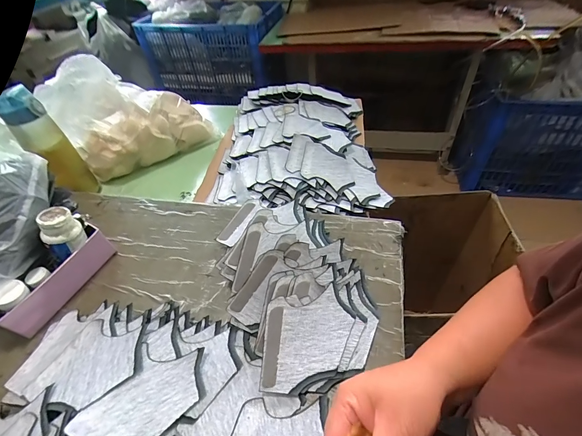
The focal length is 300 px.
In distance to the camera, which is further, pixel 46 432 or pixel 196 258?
pixel 196 258

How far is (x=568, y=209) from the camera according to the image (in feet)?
5.029

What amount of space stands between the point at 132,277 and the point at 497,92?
149.4cm

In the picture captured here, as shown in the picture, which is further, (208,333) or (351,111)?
(351,111)

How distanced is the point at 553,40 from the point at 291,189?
123.8 centimetres

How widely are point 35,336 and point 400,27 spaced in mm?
1442

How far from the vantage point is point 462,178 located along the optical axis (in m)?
1.558

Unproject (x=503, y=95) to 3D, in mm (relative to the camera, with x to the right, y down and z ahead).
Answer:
(885, -509, 1252)

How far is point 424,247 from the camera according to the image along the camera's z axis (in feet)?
2.937

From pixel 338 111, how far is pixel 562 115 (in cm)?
106.3

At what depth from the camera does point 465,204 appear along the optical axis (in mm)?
755

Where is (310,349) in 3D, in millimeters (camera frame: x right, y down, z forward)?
(24, 158, 361)

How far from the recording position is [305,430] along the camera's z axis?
0.318 metres

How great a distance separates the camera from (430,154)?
73.85 inches

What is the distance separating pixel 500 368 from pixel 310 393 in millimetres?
193

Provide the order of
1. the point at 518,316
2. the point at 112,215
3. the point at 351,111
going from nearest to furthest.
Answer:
the point at 518,316 → the point at 112,215 → the point at 351,111

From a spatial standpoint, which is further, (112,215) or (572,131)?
(572,131)

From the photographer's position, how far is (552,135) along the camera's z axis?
1281 millimetres

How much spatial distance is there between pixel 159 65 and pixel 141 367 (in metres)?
1.528

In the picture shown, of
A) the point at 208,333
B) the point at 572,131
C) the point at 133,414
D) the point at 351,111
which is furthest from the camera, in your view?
the point at 572,131

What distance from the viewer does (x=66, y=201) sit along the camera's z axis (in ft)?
1.614

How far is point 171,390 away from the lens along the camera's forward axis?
0.345 metres

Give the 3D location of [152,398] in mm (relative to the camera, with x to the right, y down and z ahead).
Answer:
(-156, 204, 340)
